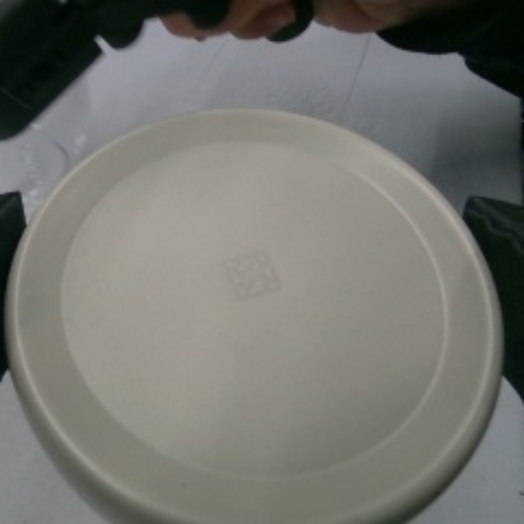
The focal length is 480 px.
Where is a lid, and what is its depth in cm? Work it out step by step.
Location: (254, 328)
Opposite edges: (7, 316), (498, 316)
Span in the image = 498 - 7 = 491 px
Actual span ≈ 7.4 cm
Distance = focal length * actual span / span in the image = 480 * 7.4 / 491 = 7.2 cm
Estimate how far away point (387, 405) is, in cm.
6.7
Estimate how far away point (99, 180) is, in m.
0.082
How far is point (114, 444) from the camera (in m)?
0.063
